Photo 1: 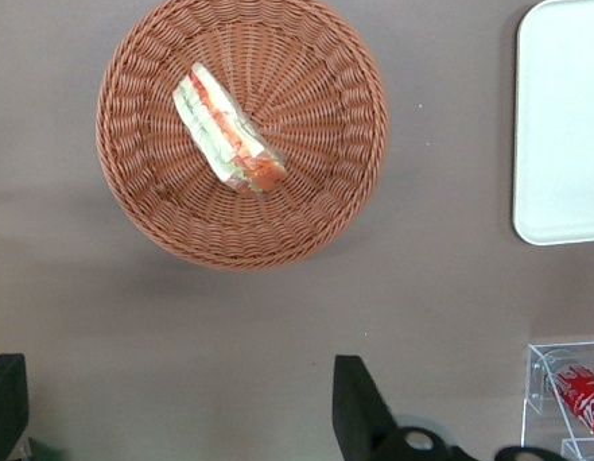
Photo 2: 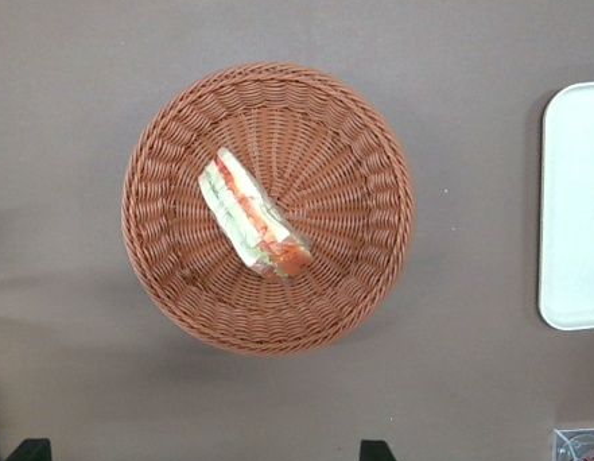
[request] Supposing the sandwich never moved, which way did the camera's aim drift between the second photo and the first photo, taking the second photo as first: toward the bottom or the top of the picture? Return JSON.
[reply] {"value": "the bottom"}
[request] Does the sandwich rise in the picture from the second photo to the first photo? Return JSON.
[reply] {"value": "yes"}
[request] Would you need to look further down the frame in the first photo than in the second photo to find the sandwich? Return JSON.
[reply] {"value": "no"}
